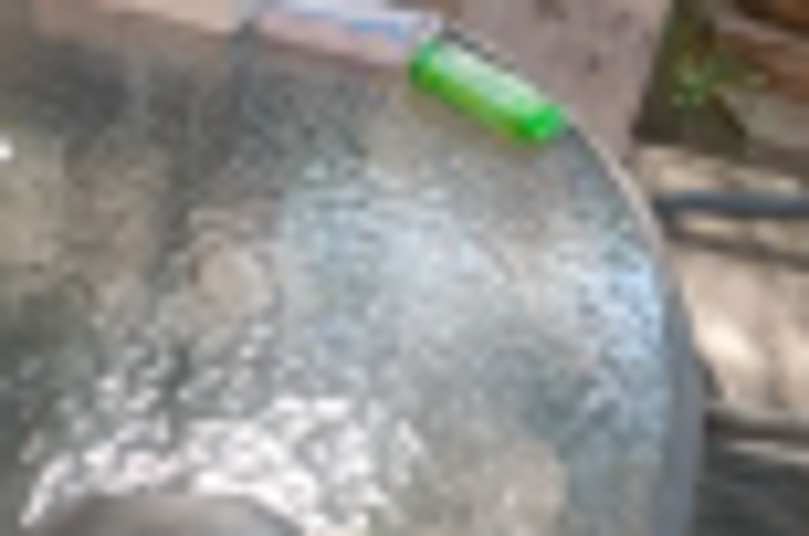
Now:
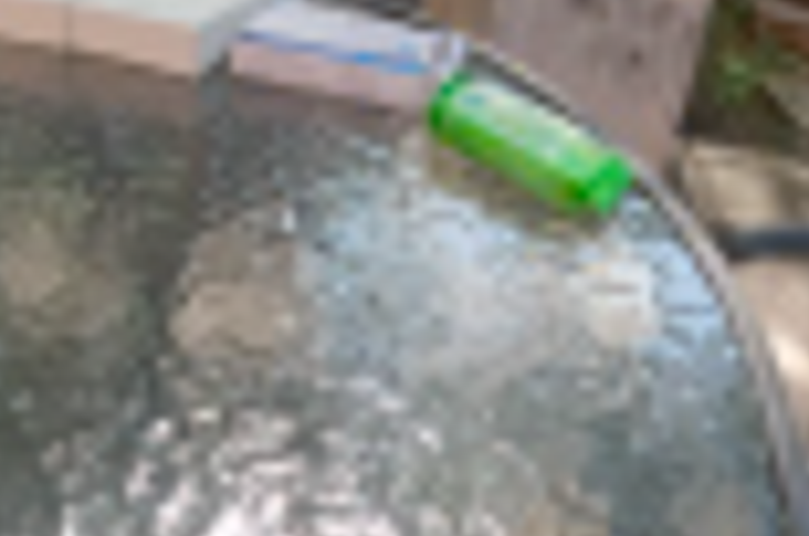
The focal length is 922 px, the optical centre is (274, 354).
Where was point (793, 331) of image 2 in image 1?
[733, 319]
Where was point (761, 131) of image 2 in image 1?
[715, 139]
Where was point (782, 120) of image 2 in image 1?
[735, 130]
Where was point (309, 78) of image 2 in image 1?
[318, 41]
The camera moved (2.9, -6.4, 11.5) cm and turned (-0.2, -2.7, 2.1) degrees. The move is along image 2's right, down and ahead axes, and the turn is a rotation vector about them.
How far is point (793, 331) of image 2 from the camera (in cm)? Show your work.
Match in image 1: (733, 319)
Lens distortion: too large to triangulate
Depth ~ 152.6 cm
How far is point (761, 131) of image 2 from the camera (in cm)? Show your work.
Match in image 1: (715, 139)
Lens distortion: too large to triangulate
Depth ~ 211.3 cm
